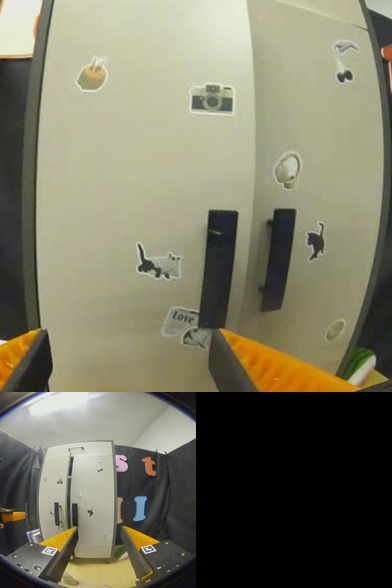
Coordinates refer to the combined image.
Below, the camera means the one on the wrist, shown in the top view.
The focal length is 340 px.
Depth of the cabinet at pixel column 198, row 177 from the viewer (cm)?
34.2 centimeters
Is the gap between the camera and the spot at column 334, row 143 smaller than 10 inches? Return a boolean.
false
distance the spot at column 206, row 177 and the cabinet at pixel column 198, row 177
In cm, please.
0.9 centimeters
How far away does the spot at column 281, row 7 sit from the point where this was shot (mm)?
409 millimeters
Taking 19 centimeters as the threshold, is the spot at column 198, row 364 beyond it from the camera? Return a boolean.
true
